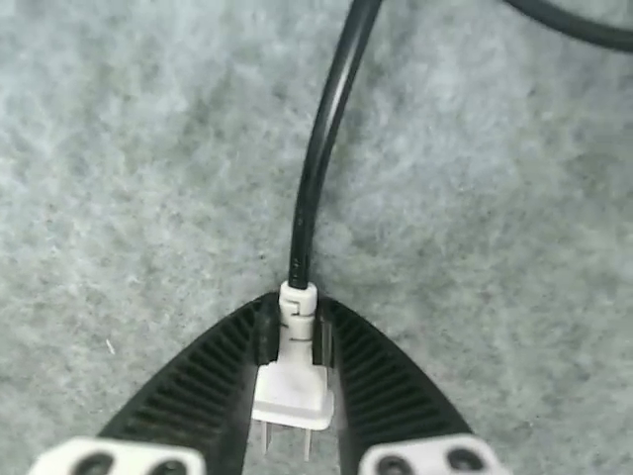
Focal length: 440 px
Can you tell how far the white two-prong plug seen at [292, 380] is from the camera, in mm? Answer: 123 mm
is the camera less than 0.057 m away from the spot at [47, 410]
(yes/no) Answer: no
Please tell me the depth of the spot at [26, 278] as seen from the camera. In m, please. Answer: 0.116 m
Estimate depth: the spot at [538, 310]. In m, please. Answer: 0.121 m
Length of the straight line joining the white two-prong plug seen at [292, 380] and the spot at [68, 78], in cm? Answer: 9.1 cm
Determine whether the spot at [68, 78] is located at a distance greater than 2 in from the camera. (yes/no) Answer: yes
